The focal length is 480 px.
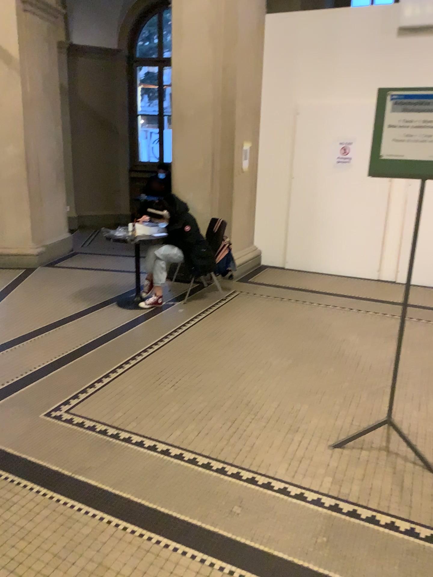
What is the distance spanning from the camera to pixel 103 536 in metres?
1.93

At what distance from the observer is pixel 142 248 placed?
4641 millimetres

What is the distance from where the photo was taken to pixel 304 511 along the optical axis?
2096mm

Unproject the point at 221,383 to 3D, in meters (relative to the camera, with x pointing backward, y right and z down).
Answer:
(-3.23, 0.04, 0.68)

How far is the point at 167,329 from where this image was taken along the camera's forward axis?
412 cm

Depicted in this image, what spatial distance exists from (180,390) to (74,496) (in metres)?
1.08

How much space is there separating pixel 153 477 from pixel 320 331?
2307 millimetres

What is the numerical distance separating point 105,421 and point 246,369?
1.11m

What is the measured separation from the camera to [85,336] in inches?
155

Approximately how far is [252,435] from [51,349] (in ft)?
5.91

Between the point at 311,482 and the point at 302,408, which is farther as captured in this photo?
the point at 302,408

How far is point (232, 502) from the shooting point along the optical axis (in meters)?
2.14

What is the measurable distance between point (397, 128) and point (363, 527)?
5.82 feet

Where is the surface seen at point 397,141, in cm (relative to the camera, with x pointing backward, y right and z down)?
(-223, 84, -65)

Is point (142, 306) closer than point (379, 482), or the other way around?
point (379, 482)

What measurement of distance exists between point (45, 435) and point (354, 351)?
2358 mm

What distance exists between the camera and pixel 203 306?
4680 millimetres

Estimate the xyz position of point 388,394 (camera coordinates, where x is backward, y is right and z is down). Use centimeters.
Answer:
(-273, 98, 64)

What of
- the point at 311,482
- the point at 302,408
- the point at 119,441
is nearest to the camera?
the point at 311,482

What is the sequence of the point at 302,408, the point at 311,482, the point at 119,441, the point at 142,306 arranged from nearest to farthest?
the point at 311,482 → the point at 119,441 → the point at 302,408 → the point at 142,306

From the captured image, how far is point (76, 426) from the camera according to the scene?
106 inches

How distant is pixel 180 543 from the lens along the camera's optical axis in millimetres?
1902

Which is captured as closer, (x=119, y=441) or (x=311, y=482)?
(x=311, y=482)
